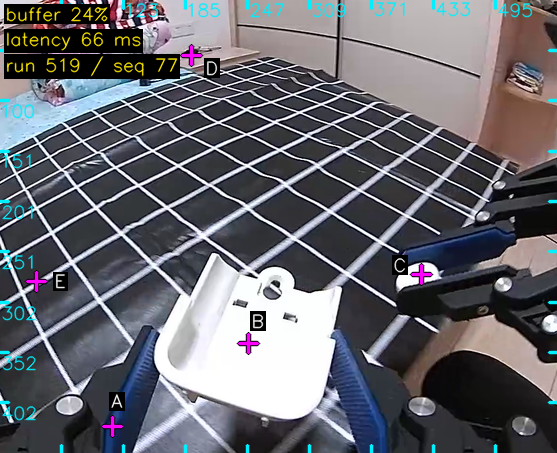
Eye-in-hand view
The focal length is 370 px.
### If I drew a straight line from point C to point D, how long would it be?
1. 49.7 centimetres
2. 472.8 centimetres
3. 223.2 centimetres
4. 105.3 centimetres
3

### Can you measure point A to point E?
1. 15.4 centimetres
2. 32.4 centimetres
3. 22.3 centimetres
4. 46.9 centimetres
3

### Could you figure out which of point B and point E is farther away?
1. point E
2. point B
1

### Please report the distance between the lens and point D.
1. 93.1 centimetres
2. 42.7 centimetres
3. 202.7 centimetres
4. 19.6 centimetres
3

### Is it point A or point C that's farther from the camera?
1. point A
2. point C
2

